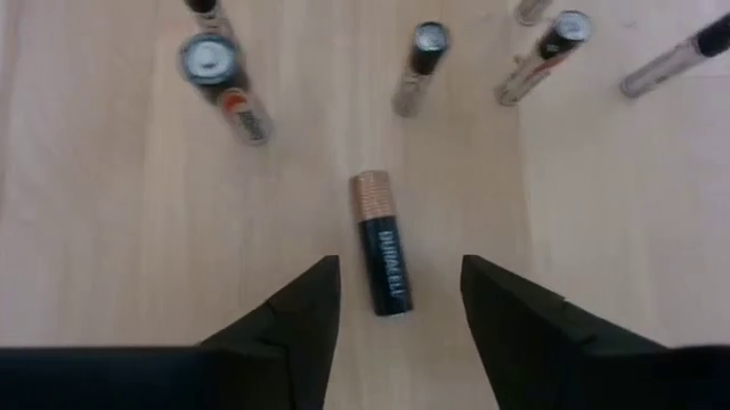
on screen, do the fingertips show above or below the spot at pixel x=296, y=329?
In the frame, the fingertips are above the spot at pixel x=296, y=329.
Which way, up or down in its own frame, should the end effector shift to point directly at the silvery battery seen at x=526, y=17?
It's up in the gripper's frame.
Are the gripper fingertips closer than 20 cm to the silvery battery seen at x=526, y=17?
Yes
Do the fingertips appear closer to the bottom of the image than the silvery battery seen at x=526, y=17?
Yes.
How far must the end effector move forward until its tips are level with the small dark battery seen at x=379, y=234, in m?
Something like 0.011 m.
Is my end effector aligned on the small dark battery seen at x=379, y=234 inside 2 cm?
Yes
